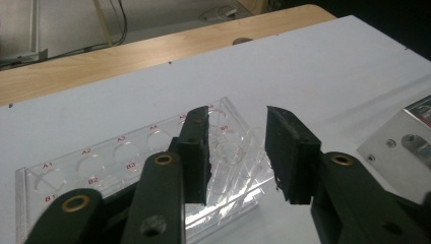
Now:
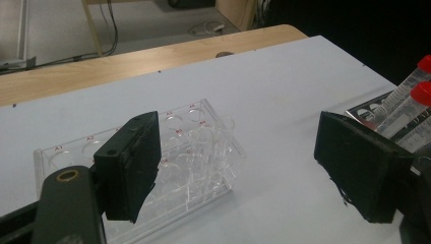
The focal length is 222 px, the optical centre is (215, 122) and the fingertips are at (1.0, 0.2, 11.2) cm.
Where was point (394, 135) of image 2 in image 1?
out of view
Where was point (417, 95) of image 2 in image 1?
out of view
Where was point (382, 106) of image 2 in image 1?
out of view
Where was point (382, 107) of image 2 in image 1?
out of view
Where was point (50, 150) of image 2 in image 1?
[38, 168]
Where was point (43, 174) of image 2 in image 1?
[26, 200]
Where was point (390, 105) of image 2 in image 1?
out of view
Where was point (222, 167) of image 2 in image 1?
[250, 184]
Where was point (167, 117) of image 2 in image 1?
[180, 121]
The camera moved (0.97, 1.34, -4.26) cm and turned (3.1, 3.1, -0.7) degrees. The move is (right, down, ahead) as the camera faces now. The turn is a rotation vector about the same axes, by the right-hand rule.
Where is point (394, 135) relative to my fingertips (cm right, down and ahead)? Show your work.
Same point in image 1: out of view, so can't triangulate
Depth by eye ≈ 22.4 cm
Right of the camera ≈ 18.4 cm
Down from the camera ≈ 1.4 cm
Offset = (right, down, depth) - fingertips = (18.4, 1.4, 22.4) - (1.0, 0.2, 11.2) = (17.4, 1.2, 11.2) cm
Between the fingers? no
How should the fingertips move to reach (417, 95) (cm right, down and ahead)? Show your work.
Same point in image 1: out of view, so can't triangulate
Depth by eye ≈ 18.8 cm
Right of the camera ≈ 17.3 cm
Down from the camera ≈ -2.3 cm
Offset = (right, down, depth) - fingertips = (17.3, -2.3, 18.8) - (1.0, 0.2, 11.2) = (16.3, -2.5, 7.6) cm
Between the fingers? no
